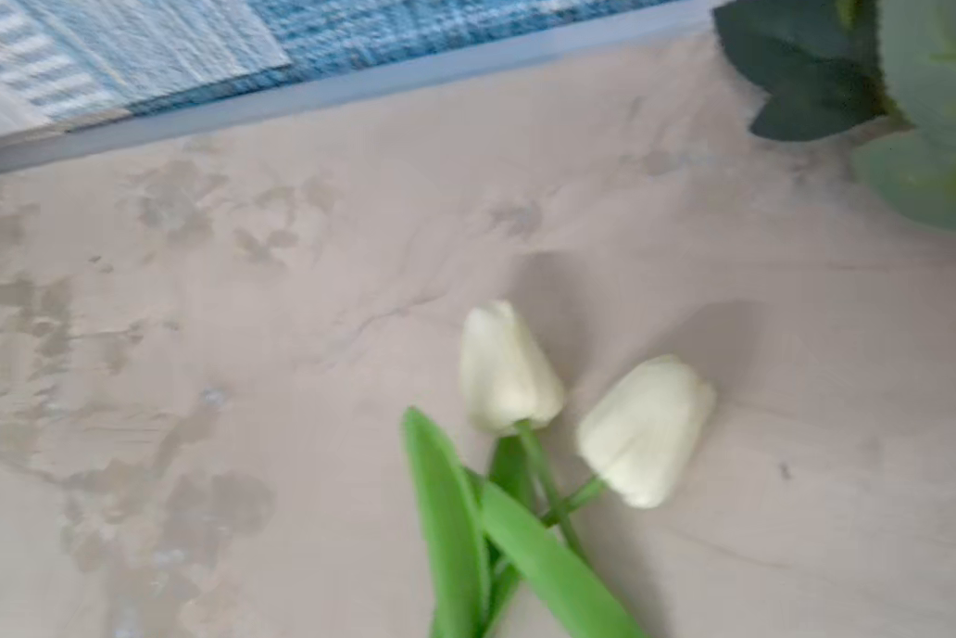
**Question:** In a selfie-style mirrored version of this photo, is the leaf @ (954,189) on the left side?
**Answer:** Yes.

**Question:** Is a right pan the correct fix for the leaf being off-centre?
**Answer:** Yes.

